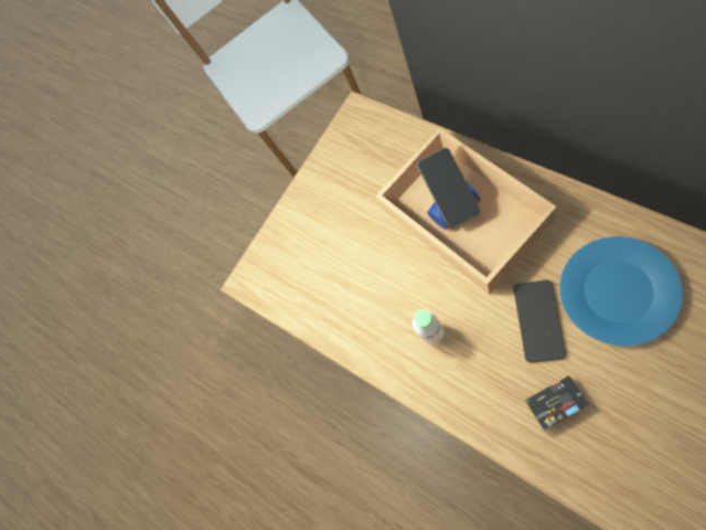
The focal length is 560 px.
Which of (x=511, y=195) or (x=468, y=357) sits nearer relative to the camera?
(x=468, y=357)

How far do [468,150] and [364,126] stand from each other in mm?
291

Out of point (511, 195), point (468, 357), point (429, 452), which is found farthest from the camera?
point (429, 452)

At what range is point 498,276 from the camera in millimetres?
1066

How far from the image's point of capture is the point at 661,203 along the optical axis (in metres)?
1.452

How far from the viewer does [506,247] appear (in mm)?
1127

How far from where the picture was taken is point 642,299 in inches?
40.19

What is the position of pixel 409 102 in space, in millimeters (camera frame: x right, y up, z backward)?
(244, 692, -2374)

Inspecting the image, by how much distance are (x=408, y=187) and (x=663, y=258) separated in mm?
527

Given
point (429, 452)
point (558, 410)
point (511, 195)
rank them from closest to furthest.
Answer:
point (558, 410) → point (511, 195) → point (429, 452)

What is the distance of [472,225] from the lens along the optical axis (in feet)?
3.817

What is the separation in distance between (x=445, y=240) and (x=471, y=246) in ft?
0.189

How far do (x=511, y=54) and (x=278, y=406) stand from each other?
1.458 meters

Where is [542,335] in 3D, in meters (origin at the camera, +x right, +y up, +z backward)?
(0.360, -0.133, -1.048)

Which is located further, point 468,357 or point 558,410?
point 468,357

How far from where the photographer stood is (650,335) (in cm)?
98.9

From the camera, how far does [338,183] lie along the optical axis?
1.292m

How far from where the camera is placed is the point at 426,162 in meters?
1.110

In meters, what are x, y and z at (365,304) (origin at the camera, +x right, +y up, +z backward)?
(0.028, -0.082, -1.178)

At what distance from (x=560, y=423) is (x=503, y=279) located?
29.0 cm

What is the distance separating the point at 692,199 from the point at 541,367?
0.682m

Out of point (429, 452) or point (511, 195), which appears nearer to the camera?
point (511, 195)

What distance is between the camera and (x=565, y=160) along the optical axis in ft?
5.031
